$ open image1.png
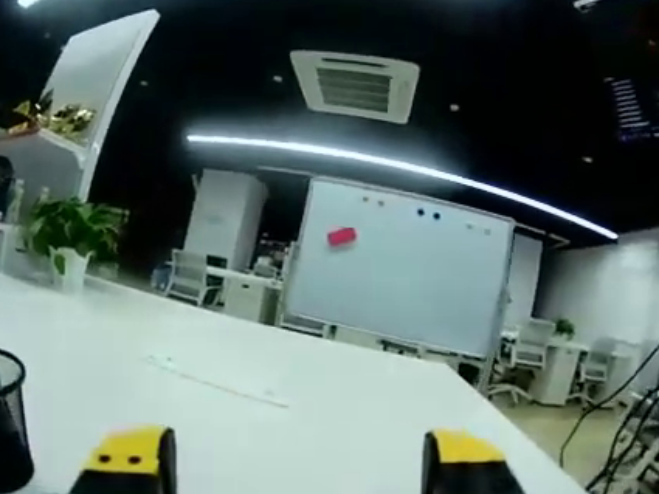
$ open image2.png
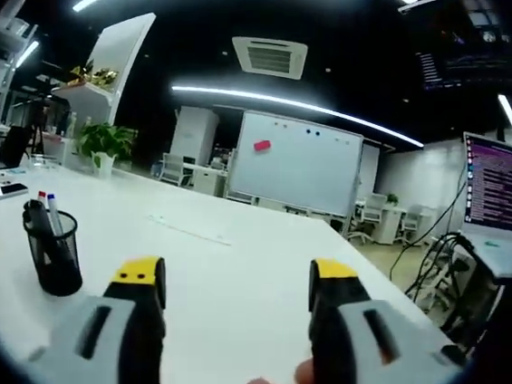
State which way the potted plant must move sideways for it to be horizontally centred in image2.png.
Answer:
right
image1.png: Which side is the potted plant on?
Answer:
left
